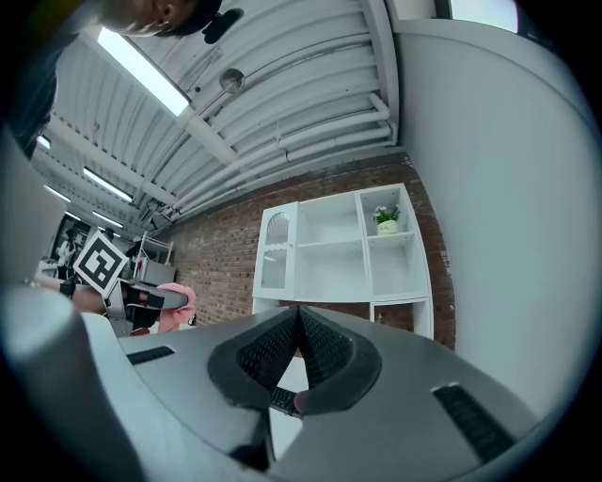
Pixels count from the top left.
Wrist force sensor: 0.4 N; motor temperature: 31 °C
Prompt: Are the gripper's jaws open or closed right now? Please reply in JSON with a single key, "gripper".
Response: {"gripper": "closed"}

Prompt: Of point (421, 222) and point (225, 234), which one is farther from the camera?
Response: Probably point (225, 234).

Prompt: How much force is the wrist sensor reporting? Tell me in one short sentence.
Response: The wrist sensor is reporting a force of 0.4 N.

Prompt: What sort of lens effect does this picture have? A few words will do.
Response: Strong fisheye distortion, dark corners

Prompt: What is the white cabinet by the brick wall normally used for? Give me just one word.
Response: Storage

